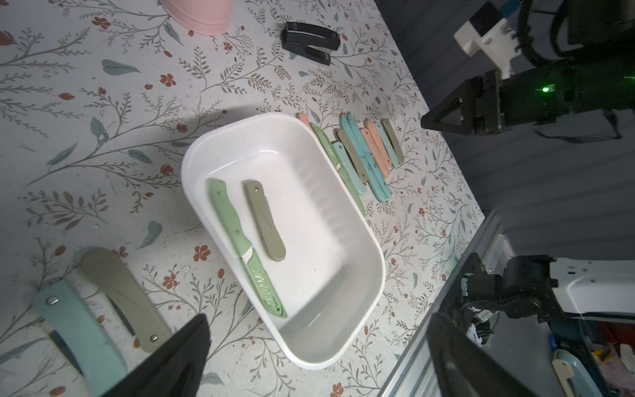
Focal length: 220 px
the box at (326, 240) lateral side vs the fingertips - right
the box at (326, 240) approach depth from fingertips - 20 cm
